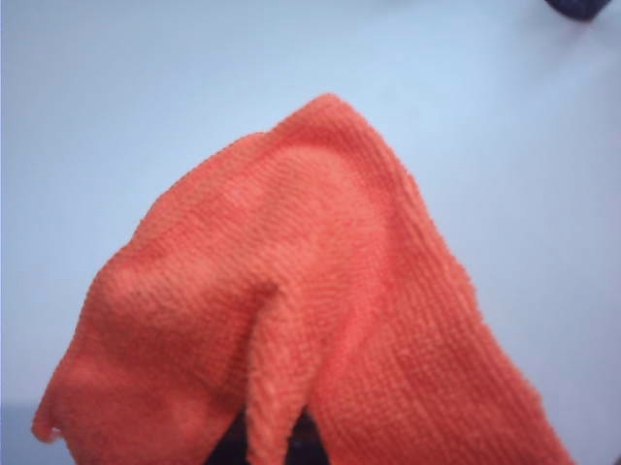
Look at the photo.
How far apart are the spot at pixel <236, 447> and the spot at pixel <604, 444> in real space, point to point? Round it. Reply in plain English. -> distance from the spot at pixel <236, 447> to the spot at pixel <604, 444> is roughly 30 centimeters
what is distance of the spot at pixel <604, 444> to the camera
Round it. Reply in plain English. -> Measured from the camera, the spot at pixel <604, 444> is 28 centimeters away.
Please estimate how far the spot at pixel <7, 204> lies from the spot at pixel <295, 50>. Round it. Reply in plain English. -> Going straight from the spot at pixel <7, 204> to the spot at pixel <295, 50> covers 24 centimeters.
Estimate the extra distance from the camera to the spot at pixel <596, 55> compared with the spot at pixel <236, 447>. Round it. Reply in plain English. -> The spot at pixel <596, 55> sits deeper in the scene than the spot at pixel <236, 447>, by 40 centimeters.
